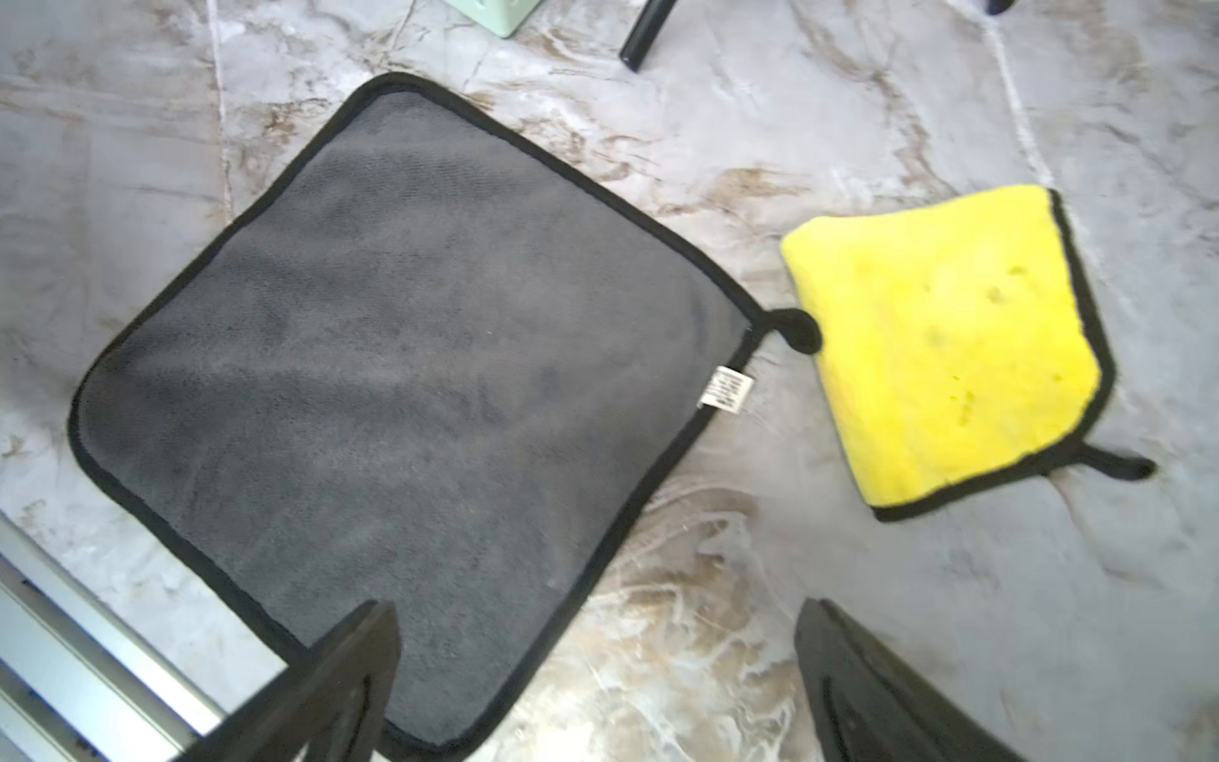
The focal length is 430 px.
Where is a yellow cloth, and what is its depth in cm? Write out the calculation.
Pixel: (959, 363)
Edge pixels: (821, 376), (1075, 297)
Span in pixels = √((1075 - 821)² + (376 - 297)²) = 266 px
True span ≈ 14.2 cm
Depth = focal length × true span / span in pixels = 430 × 14.2 / 266 = 23.0 cm
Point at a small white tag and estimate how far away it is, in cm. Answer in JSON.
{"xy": [726, 392], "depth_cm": 24.3}
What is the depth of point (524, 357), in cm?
24.4
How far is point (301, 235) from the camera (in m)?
0.257
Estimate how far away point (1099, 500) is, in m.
0.238
